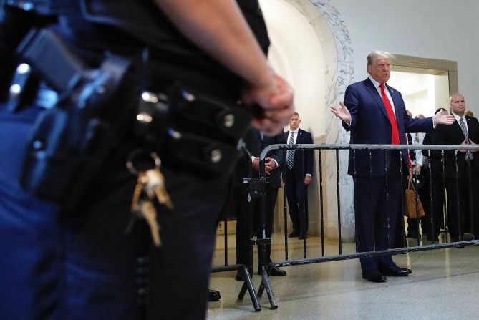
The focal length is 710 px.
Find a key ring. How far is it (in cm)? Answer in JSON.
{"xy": [138, 154], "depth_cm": 84.1}
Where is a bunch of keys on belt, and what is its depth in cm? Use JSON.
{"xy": [149, 193], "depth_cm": 82.4}
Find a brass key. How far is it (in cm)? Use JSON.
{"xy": [150, 220], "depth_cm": 82.1}
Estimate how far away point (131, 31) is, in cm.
84.0
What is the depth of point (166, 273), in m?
0.84
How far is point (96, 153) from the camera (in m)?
0.81
